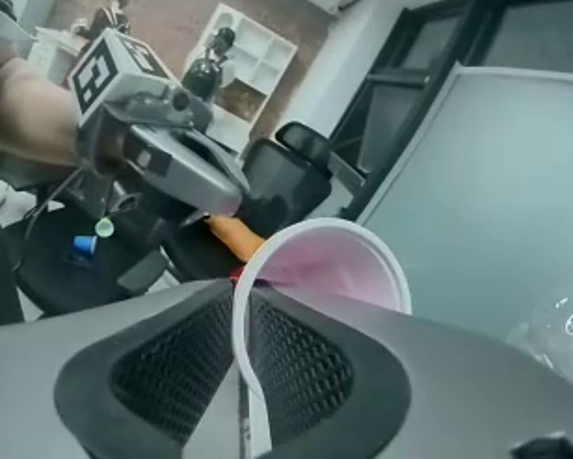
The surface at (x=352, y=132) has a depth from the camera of 235 cm.
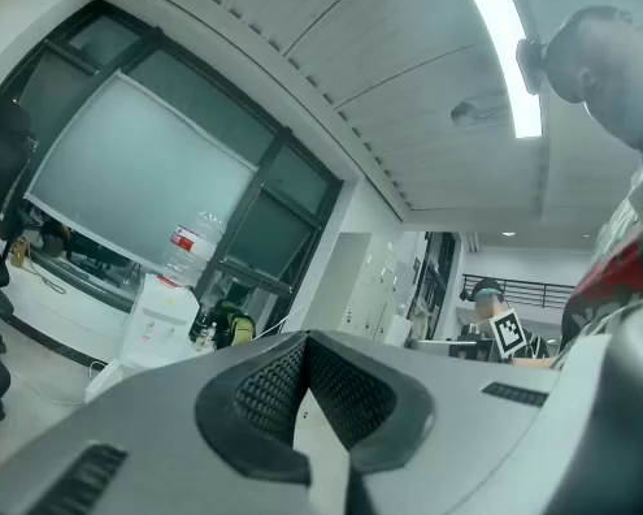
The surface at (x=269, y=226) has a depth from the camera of 187 cm.
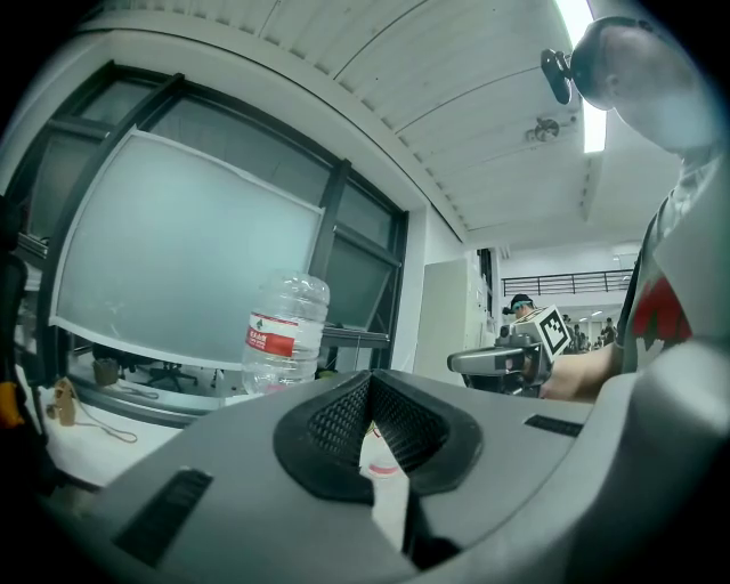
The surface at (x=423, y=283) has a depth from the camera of 153 cm.
